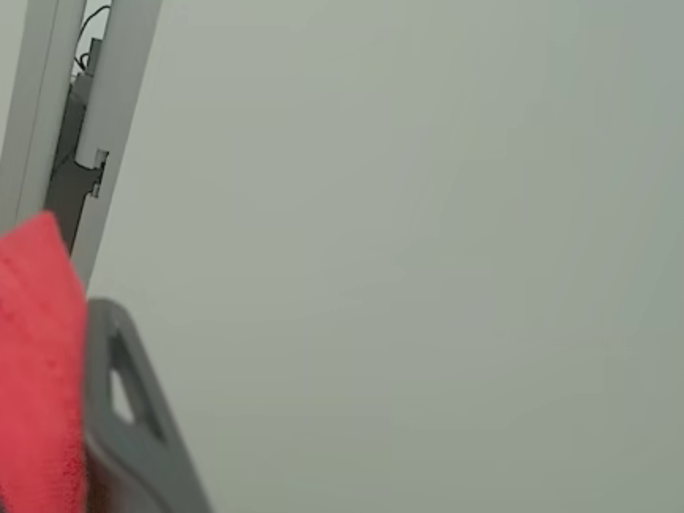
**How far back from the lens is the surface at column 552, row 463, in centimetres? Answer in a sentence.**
Along the camera's viewing axis, the surface at column 552, row 463 is 62.1 cm out.

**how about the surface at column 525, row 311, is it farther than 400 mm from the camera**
Yes.

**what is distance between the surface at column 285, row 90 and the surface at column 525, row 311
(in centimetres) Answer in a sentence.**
The surface at column 285, row 90 and the surface at column 525, row 311 sit about 22.1 cm from each other.

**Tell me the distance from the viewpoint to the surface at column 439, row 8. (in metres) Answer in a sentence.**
The surface at column 439, row 8 is at a depth of 0.510 m.

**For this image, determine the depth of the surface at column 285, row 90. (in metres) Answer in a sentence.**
Along the camera's viewing axis, the surface at column 285, row 90 is 0.512 m out.

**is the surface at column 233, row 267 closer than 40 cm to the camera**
No.

